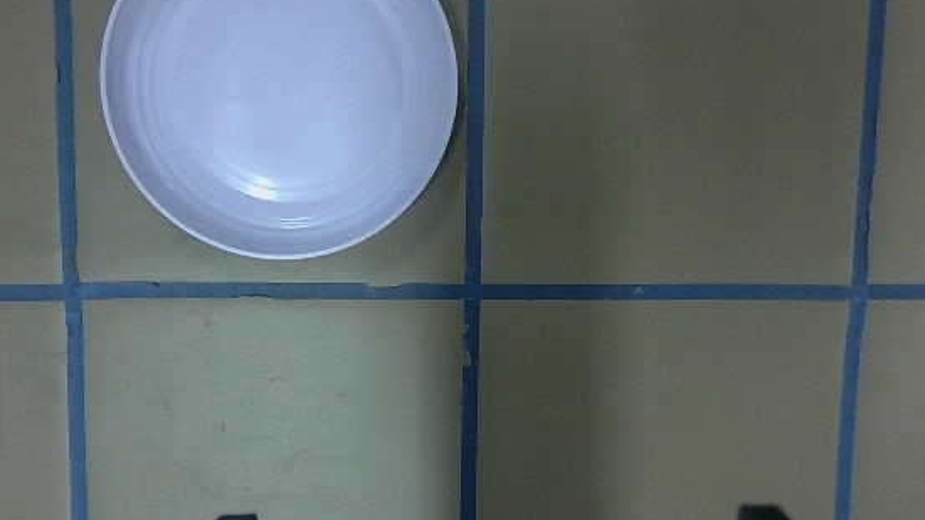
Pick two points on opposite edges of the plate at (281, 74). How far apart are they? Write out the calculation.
True size ≈ 20.0 cm
Edges: (101, 79), (456, 79)
Size in the image = 456 − 101 = 355 px
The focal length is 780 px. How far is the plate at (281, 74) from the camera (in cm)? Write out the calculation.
Depth = focal length × true size ÷ size in the image = 780 × 20.0 ÷ 355 = 43.9 cm
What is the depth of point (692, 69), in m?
0.469
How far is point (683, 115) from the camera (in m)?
0.472
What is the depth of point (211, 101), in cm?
45.7
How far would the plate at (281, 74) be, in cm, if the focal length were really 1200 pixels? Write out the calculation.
Depth = focal length × true size ÷ size in the image = 1200 × 20.0 ÷ 355 = 67.6 cm
